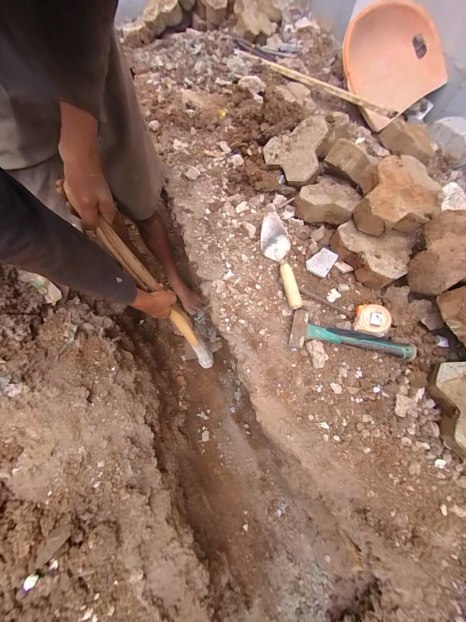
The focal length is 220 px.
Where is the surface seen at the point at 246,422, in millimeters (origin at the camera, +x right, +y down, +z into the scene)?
(54, 438, 853)

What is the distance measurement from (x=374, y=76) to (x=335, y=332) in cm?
123.9

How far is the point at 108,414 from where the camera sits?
52.5 centimetres

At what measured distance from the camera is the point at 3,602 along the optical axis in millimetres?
342

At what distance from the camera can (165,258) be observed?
32.85 inches

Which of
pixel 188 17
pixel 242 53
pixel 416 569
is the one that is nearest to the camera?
pixel 416 569

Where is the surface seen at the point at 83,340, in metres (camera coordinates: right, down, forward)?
(-0.376, 0.075, 0.546)

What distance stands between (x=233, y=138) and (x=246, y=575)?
1.476 metres

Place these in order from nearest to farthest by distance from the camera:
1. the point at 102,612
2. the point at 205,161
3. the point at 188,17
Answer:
1. the point at 102,612
2. the point at 205,161
3. the point at 188,17

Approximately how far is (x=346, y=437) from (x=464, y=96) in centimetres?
135.5

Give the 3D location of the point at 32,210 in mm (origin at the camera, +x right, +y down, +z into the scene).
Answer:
(-246, -124, 267)

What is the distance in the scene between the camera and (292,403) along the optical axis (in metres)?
0.558

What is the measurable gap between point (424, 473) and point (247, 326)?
52.7 centimetres

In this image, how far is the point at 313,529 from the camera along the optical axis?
0.687 metres

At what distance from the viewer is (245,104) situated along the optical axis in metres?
0.780

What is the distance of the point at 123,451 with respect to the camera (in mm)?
508

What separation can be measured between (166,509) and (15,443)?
37.1 cm

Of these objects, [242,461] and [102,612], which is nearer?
[102,612]

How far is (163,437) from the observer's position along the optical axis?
0.656 meters

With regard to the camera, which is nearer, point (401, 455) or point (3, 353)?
point (3, 353)

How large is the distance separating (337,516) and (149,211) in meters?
0.960

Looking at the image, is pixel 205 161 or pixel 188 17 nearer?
pixel 205 161

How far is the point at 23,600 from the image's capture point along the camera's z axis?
0.351 metres
